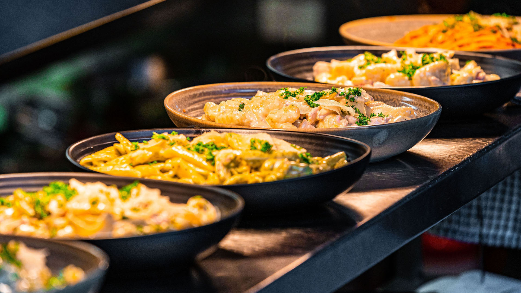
How far is the black bowl at 274,188 from where the picture was taken? (in m) -> 0.651
What's the camera's distance to pixel 272,104? (in m) -> 0.857
Depth estimate for the creamy pasta at 211,159, please. (in m) -> 0.701
How far is it from the creamy pasta at 211,159 over to pixel 192,169? (in m) -> 0.020
Estimate the real-world distance between pixel 399,221 and the black bowl at 274,188. (in m) -> 0.133
